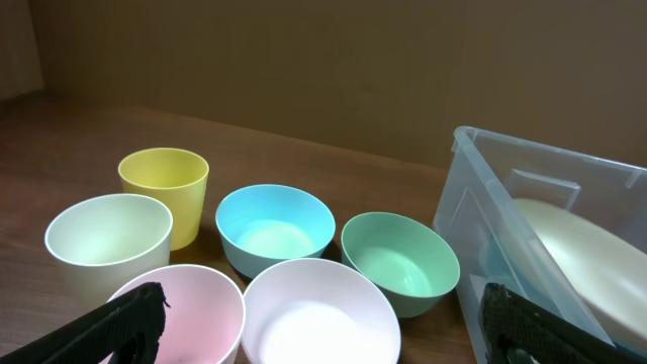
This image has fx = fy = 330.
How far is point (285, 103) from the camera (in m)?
0.596
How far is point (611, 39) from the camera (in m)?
0.506
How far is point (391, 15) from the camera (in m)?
0.514
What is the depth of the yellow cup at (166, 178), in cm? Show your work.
Actual size ≈ 8.6 cm
Edge pixels: (143, 150), (199, 218)
Size in the image = √((199 − 143)² + (218 − 150)²) = 88 px
Depth = focal length × actual size / size in the image = 330 × 8.6 / 88 = 32.2 cm
